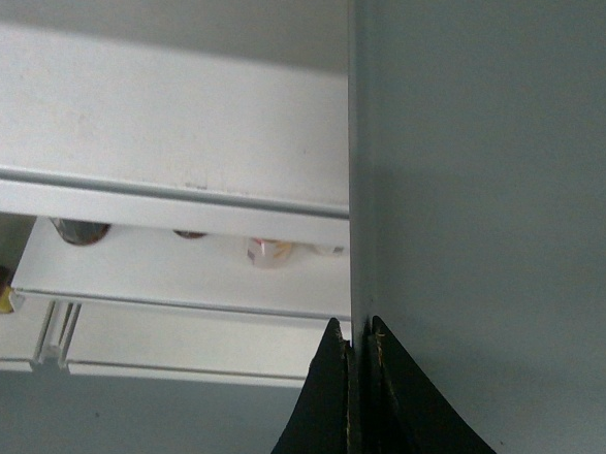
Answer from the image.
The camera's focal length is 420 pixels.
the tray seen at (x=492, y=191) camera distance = 12 centimeters
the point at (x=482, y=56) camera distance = 14 centimeters
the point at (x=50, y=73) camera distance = 32 centimeters
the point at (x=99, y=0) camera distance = 36 centimeters
